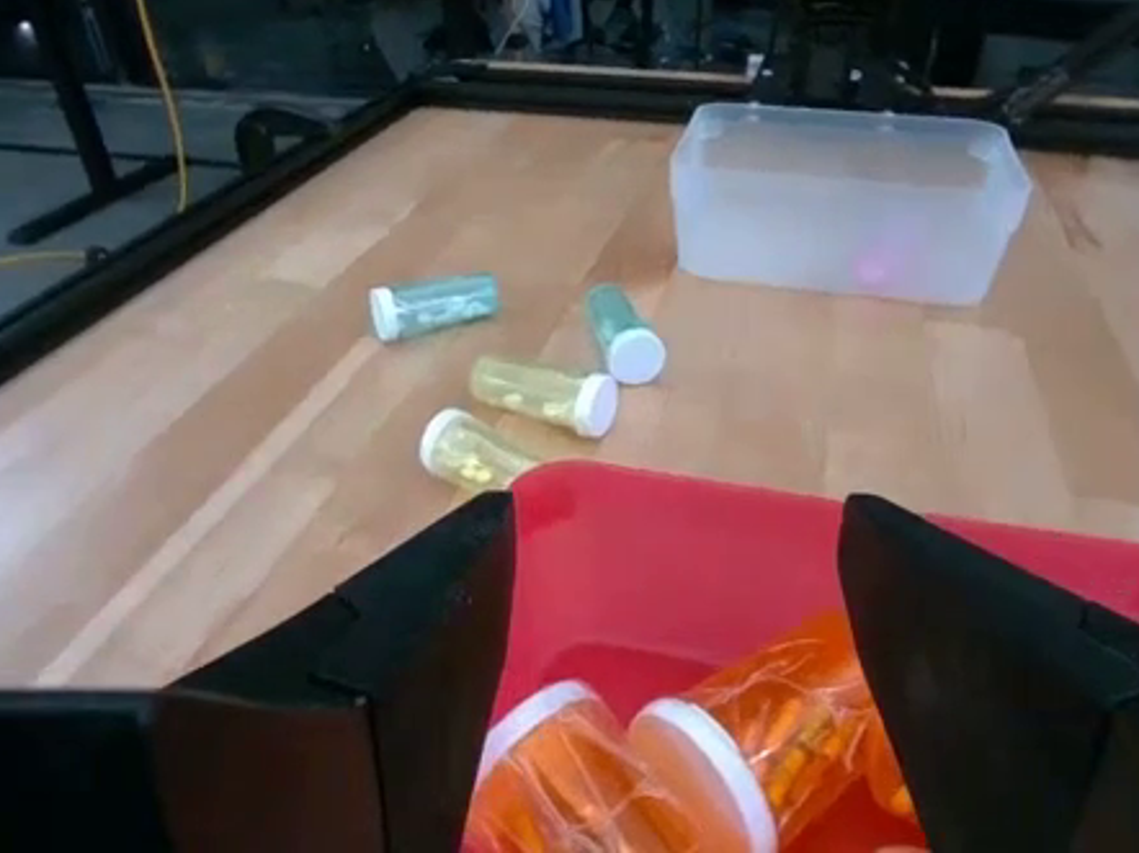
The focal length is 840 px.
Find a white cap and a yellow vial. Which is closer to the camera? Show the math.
White cap: at (684, 746), depth ≈ 18.6 cm
Yellow vial: at (557, 398), depth ≈ 35.2 cm
Comparison: 18.6 < 35.2
Closer to the camera: white cap
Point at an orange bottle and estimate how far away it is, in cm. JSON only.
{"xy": [570, 797], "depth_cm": 18.1}
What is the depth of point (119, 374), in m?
0.396
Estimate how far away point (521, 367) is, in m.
0.369
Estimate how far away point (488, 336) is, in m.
0.426
